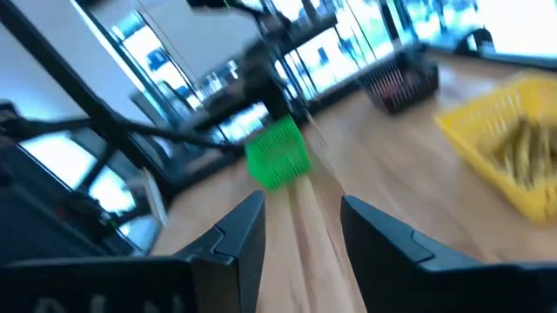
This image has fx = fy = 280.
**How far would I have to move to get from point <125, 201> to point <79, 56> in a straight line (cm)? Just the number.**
301.0

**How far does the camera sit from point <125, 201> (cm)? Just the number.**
81.7

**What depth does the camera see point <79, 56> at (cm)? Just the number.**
297.5

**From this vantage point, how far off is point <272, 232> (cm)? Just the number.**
42.3

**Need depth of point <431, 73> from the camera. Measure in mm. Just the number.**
458

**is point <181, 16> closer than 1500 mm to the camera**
no

